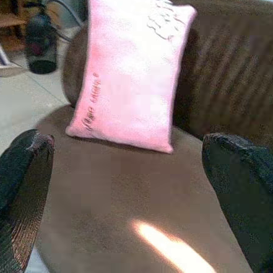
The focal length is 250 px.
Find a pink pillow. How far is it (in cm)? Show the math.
Location: (126, 69)
Endpoints: (86, 62), (178, 77)
Size in the image = √((178 − 86)² + (77 − 62)²) = 93 px
Real size ≈ 23.0 cm
Depth = focal length × real size ÷ size in the image = 250 × 23.0 ÷ 93 = 61.8 cm
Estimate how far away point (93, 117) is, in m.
0.595
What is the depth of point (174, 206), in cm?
51.1
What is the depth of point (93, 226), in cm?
46.8
